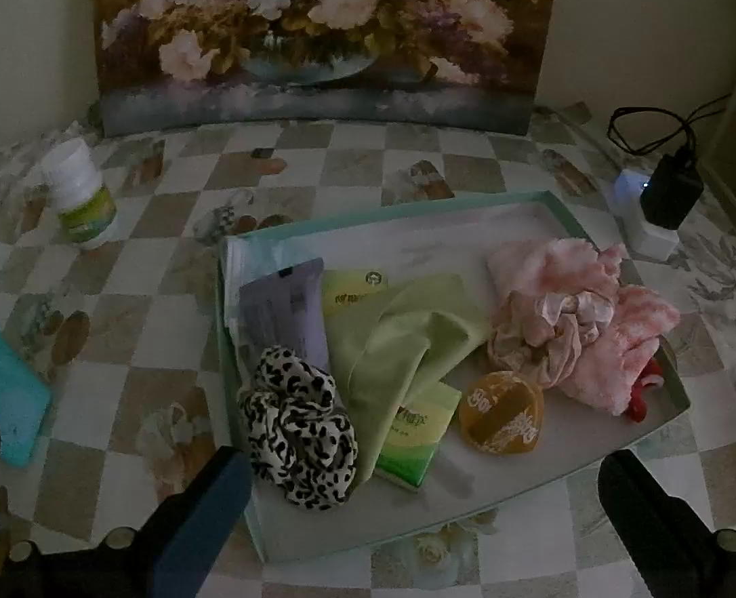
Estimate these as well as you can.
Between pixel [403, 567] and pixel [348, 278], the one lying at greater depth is pixel [348, 278].
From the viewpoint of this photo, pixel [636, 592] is 169 millimeters away.
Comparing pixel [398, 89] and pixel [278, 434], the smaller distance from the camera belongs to pixel [278, 434].
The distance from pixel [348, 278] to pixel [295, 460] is 134 millimeters.
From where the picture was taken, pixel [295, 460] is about 191 millimeters away.
